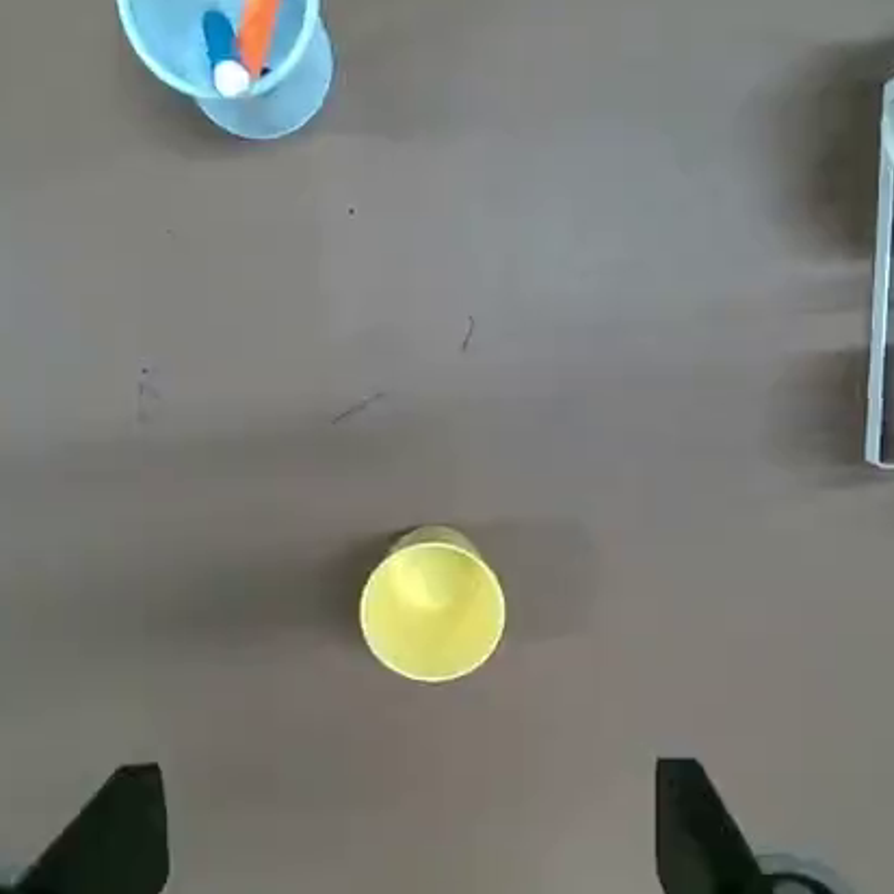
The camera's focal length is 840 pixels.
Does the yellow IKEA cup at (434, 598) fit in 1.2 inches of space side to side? No.
